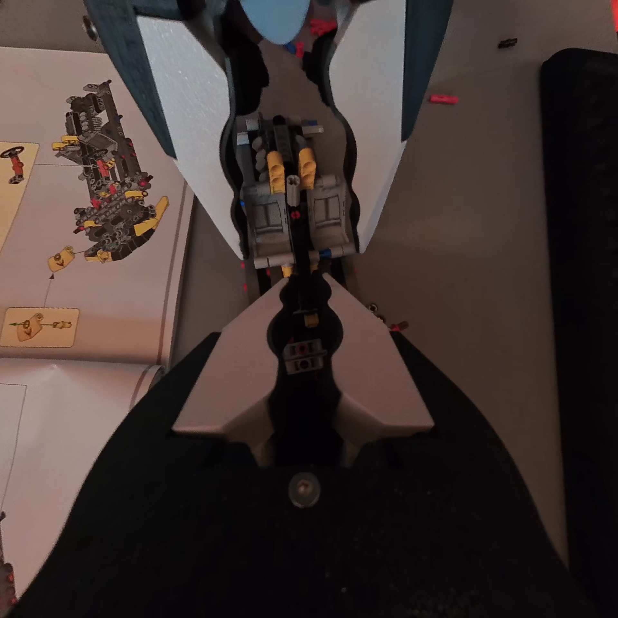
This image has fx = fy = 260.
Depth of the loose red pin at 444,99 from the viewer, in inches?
around 8.7in
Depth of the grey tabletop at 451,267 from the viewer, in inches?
around 7.4in
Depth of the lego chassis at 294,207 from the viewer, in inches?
around 5.7in
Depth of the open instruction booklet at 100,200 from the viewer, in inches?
around 7.3in
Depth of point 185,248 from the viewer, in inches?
around 7.0in
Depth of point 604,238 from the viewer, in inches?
around 6.9in
